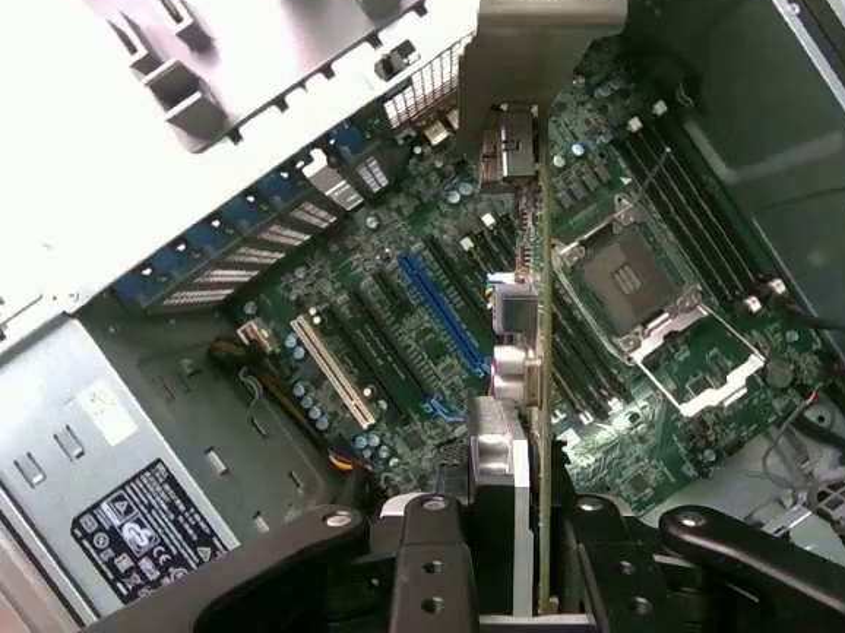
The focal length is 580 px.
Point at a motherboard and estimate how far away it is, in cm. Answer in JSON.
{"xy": [677, 363], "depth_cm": 39.6}
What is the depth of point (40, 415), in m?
0.243
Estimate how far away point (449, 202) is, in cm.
38.7
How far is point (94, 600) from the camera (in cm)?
24.5
